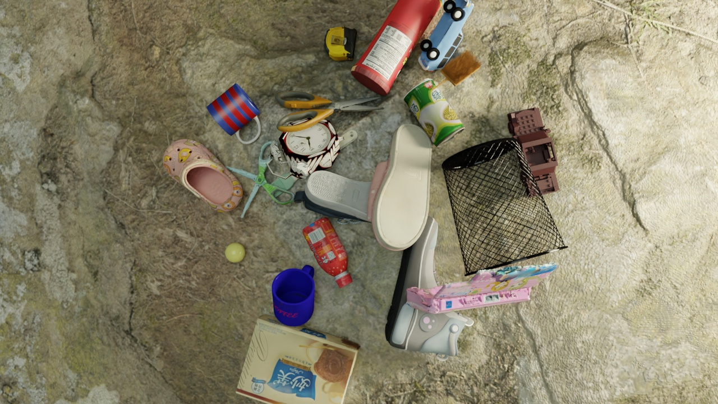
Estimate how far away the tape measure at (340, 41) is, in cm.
104.6
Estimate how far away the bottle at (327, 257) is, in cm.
101.1
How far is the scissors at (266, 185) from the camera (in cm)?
105.0
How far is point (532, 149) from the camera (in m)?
0.953
